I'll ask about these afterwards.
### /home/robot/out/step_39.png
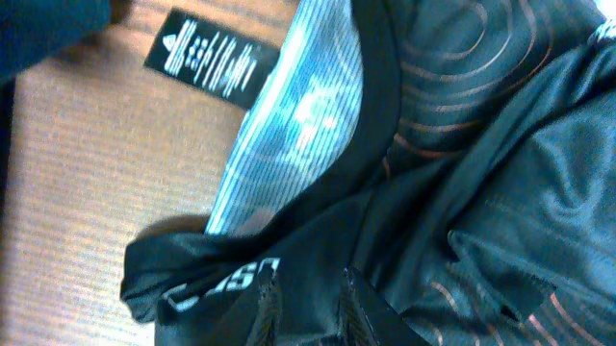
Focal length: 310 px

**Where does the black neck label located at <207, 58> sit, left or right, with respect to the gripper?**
Left

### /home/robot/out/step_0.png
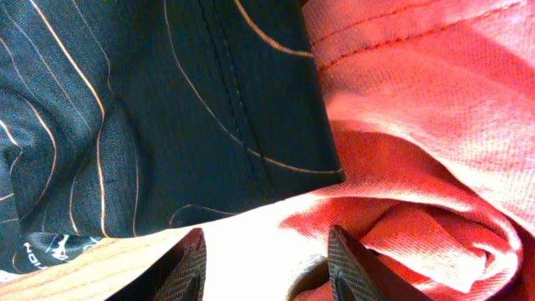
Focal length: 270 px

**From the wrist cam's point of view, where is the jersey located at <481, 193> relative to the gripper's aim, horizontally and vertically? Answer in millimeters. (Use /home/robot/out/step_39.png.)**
71 millimetres right, 9 millimetres up

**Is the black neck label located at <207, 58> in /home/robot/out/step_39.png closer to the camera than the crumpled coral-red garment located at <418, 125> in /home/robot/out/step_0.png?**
No

